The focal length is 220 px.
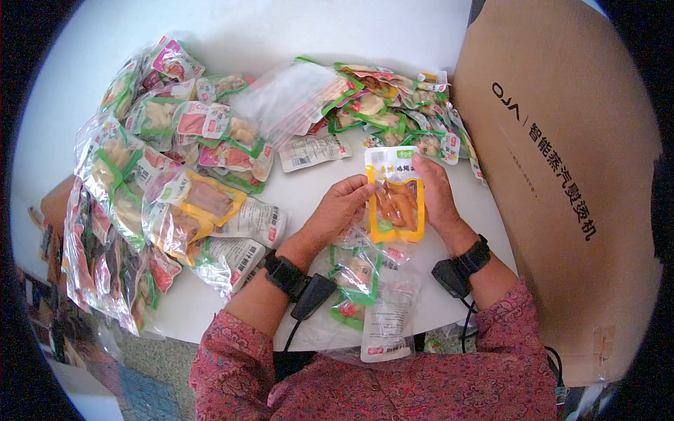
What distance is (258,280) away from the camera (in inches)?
9.88

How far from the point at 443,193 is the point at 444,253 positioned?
110 millimetres

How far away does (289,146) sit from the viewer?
415 mm

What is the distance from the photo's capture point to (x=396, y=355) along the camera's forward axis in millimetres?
249

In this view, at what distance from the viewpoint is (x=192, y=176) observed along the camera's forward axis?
280 millimetres

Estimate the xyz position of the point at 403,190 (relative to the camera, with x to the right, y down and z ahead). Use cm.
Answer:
(9.1, -2.9, 30.0)

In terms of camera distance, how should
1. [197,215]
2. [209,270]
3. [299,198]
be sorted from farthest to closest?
[299,198], [209,270], [197,215]

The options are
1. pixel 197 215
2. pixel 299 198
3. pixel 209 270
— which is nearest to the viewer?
pixel 197 215

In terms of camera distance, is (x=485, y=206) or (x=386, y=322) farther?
(x=485, y=206)

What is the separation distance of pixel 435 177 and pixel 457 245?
0.362 ft

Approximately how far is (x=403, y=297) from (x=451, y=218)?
13.5 cm

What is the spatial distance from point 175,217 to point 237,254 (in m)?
0.106

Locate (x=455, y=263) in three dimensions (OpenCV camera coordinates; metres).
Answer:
(0.176, 0.081, 0.287)

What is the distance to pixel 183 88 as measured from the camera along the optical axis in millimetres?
301

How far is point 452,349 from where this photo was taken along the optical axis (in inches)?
33.65

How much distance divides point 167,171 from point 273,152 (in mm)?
204

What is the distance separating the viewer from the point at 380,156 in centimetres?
30.3

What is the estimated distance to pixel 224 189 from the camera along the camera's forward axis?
11.83 inches

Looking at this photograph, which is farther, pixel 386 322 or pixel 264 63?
pixel 264 63

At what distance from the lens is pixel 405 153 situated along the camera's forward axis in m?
0.295

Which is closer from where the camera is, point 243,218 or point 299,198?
point 243,218

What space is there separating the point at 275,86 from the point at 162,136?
24.9 cm

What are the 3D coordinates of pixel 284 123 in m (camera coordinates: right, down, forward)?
(-0.108, -0.167, 0.382)
